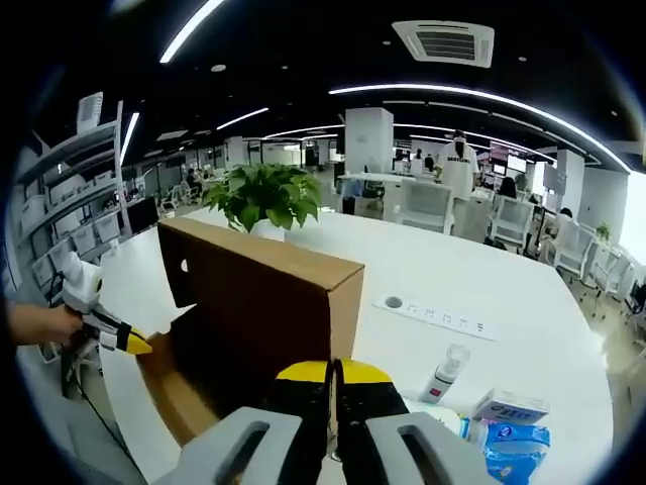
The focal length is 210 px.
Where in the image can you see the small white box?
[510, 408]

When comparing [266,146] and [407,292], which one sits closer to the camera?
[407,292]

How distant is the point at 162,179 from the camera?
441.7cm

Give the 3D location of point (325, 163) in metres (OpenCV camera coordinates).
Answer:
(-0.215, -2.684, 5.469)

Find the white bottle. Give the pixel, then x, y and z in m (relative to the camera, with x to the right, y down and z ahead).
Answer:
[444,372], at (0.130, 0.130, 0.200)

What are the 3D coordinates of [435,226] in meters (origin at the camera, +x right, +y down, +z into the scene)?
(0.858, -0.281, 1.634)

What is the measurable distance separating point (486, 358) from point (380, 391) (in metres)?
0.376

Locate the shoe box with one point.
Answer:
[264,303]

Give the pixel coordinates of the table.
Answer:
(506, 303)

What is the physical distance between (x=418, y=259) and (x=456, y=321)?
29.9cm

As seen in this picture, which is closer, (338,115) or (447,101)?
(447,101)

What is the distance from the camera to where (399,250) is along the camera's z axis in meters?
0.721

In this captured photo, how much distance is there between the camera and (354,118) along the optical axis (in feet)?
14.749

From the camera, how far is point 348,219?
3.430 ft

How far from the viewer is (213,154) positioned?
537.8 cm

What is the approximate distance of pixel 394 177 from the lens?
342.6cm

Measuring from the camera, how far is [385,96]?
378.2 cm

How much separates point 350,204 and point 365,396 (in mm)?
4166

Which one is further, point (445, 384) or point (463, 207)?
point (463, 207)

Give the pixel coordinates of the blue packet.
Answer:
[515,445]

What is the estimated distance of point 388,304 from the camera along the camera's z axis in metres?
0.462

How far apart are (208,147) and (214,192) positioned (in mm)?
6717
